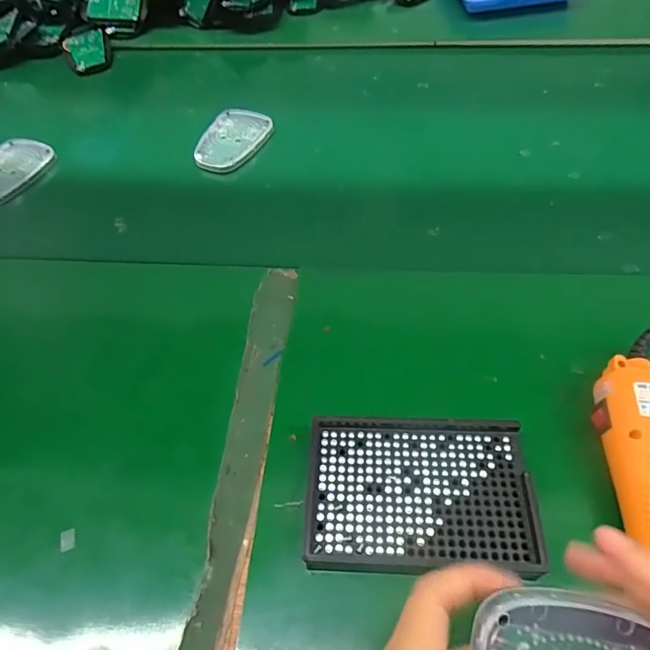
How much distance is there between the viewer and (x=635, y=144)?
1.683ft

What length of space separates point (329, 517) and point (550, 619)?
0.15 meters

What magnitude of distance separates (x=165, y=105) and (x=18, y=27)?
22.8cm

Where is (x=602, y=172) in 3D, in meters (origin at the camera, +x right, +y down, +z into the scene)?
(0.285, -0.157, 0.494)

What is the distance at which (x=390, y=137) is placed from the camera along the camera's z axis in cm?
55.0

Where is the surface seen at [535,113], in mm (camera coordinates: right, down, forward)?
(246, -247, 562)

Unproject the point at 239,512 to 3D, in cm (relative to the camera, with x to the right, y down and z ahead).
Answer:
(-5.5, 12.1, 31.1)

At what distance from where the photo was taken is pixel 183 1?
2.293ft

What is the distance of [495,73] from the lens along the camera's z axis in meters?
0.61

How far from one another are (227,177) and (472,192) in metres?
0.26

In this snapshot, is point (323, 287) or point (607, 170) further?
point (607, 170)

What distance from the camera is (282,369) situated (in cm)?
37.4

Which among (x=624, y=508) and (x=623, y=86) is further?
(x=623, y=86)

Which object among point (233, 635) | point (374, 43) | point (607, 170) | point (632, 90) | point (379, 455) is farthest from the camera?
point (374, 43)

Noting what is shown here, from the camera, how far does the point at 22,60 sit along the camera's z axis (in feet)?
2.35

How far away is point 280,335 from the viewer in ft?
1.29

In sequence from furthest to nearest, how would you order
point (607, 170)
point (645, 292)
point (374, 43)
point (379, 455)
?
point (374, 43) > point (607, 170) > point (645, 292) > point (379, 455)

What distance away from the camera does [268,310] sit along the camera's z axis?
0.41 meters

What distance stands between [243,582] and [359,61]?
0.64 metres

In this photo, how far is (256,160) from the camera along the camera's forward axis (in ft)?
1.76

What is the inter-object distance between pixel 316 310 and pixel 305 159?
0.21m

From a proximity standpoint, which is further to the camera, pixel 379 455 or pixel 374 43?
pixel 374 43

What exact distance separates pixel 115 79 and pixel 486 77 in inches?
20.01
